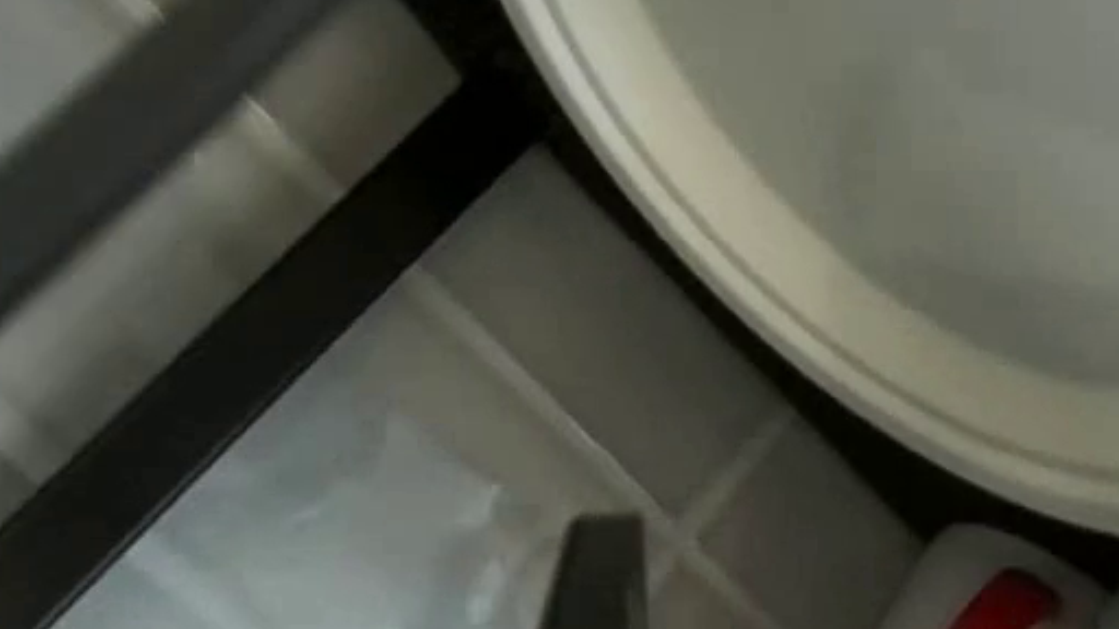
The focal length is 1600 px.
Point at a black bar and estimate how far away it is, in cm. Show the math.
Position in the image: (116, 516)
Opposite edges: (55, 473), (129, 550)
Size in the image = sqrt((129 - 55)**2 + (550 - 473)**2) = 107 px
Real size ~ 2.8 cm
Distance from the camera = focal length * real size / size in the image = 1600 * 2.8 / 107 = 41.9 cm
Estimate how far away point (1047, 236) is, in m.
0.313
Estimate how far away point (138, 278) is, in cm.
45.0
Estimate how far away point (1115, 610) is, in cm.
39.7
